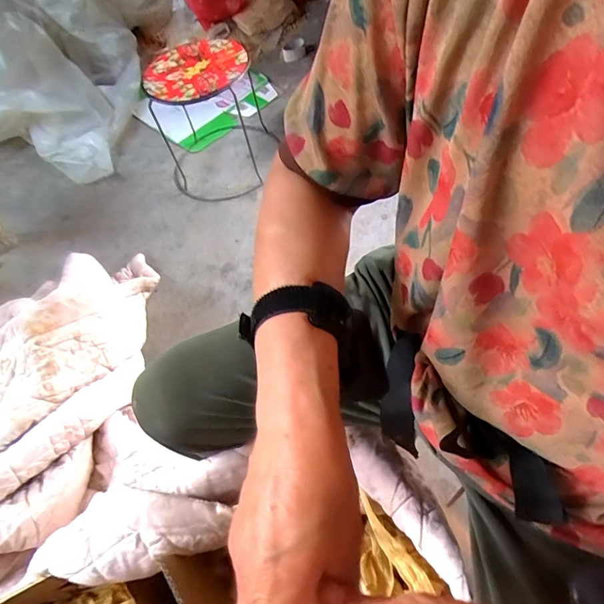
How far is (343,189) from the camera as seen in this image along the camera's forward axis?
30.0 centimetres

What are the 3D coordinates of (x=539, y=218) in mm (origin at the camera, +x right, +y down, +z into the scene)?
(106, -37, 185)

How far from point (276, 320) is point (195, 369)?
162mm

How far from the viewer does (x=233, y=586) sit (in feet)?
1.783

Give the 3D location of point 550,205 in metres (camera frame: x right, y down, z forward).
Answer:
(0.106, -0.041, 0.177)

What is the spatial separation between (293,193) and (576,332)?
0.199 metres

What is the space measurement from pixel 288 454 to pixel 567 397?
0.541 feet

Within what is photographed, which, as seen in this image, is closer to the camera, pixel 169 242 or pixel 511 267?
pixel 511 267

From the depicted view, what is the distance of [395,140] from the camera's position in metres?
0.258

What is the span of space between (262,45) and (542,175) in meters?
1.837

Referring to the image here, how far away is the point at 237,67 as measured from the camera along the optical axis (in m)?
1.058

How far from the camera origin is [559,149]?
0.163m

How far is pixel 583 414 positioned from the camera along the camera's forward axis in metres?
0.238

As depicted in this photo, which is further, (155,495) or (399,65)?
(155,495)

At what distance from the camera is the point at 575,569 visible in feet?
1.002

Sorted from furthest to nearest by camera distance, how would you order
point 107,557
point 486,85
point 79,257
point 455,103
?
point 79,257 > point 107,557 > point 455,103 > point 486,85

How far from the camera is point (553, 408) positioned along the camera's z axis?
9.83 inches

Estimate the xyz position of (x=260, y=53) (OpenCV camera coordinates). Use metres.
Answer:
(-0.171, -1.019, 1.696)

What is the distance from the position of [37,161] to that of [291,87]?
3.076 feet

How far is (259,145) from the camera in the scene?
4.397 feet

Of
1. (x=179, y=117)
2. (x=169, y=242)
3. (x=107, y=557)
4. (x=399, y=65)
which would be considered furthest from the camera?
(x=179, y=117)

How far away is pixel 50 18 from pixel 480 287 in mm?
1987

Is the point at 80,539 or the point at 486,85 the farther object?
the point at 80,539
